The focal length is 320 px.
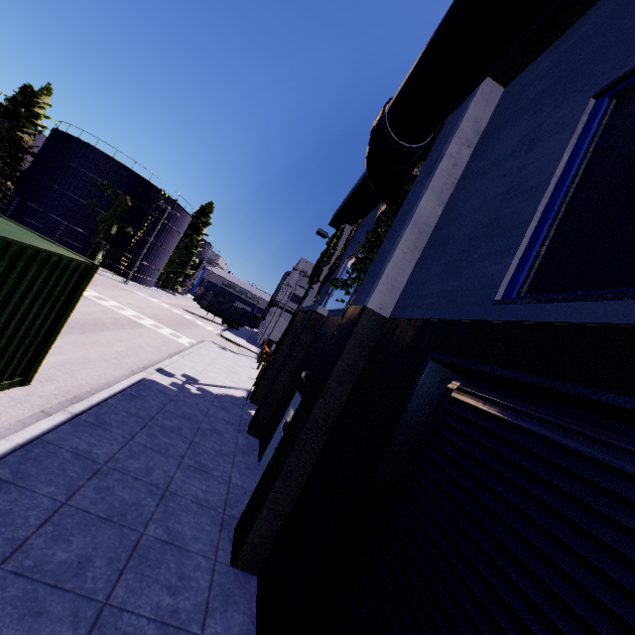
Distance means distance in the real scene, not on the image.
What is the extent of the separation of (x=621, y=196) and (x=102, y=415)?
984 centimetres

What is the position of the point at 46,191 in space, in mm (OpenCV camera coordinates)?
(-30689, -14194, 35906)

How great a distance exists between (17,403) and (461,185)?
400 inches

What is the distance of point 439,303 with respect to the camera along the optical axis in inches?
169

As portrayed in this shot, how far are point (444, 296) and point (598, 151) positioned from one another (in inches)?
81.1

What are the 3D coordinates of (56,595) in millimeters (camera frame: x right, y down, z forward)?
(-2993, 3186, 3635)

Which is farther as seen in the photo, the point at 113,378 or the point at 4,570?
the point at 113,378

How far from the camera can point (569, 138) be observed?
11.4 feet

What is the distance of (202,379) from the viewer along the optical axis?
48.7 ft

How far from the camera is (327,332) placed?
31.4ft

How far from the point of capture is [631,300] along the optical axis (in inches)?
80.3

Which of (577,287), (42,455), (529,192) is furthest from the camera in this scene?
(42,455)

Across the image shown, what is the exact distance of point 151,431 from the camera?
320 inches

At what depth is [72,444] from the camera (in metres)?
6.20

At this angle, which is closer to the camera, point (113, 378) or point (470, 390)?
point (470, 390)

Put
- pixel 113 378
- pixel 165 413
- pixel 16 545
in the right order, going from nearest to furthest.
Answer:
1. pixel 16 545
2. pixel 165 413
3. pixel 113 378

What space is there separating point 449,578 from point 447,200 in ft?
18.3

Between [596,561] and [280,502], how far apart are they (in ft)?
15.1

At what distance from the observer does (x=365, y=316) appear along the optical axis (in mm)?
5656

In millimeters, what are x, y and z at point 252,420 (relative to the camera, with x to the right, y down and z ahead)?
(-2392, 3780, 11688)

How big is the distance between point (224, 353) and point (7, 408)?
58.3 feet

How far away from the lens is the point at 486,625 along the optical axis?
6.95ft

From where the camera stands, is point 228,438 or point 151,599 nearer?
point 151,599
